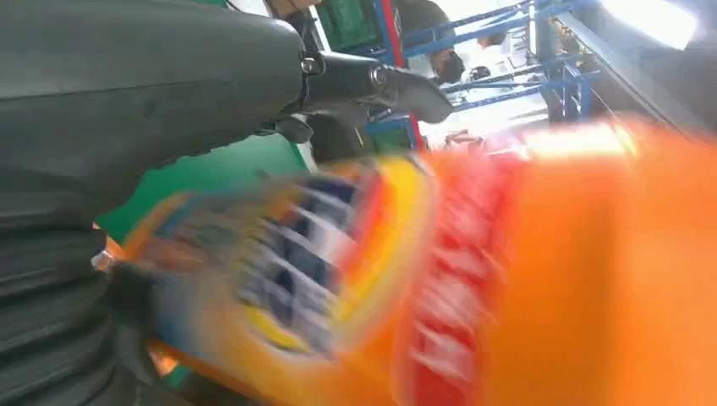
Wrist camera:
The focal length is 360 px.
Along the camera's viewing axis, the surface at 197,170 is 47.0 cm out.
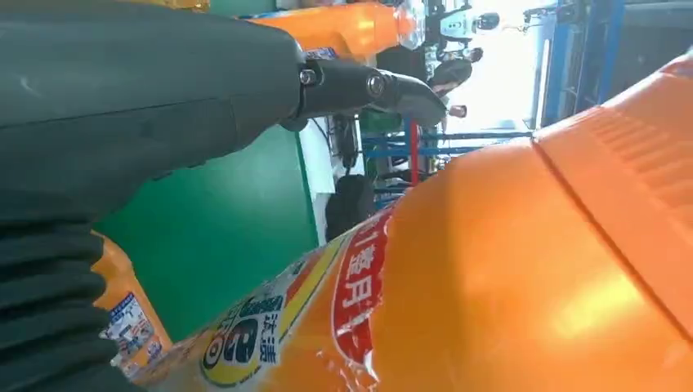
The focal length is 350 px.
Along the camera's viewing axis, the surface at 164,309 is 35.6 cm out.
